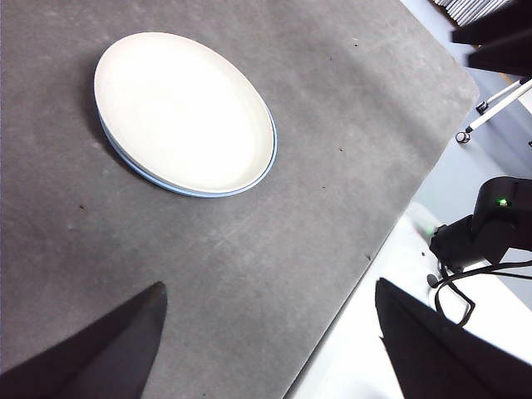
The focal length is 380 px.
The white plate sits 441 mm from the camera.
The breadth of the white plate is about 212 mm.
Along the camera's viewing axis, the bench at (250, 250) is 405 mm out.
